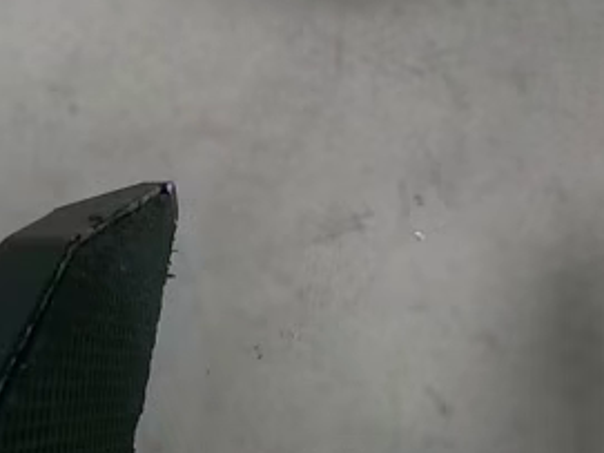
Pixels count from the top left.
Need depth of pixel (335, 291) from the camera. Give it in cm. 11.4 cm
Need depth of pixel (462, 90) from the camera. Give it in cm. 12.5 cm
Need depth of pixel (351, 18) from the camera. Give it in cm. 13.1 cm
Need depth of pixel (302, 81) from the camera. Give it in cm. 12.7 cm
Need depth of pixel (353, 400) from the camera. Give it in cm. 10.8 cm
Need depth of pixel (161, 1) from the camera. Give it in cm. 13.3 cm
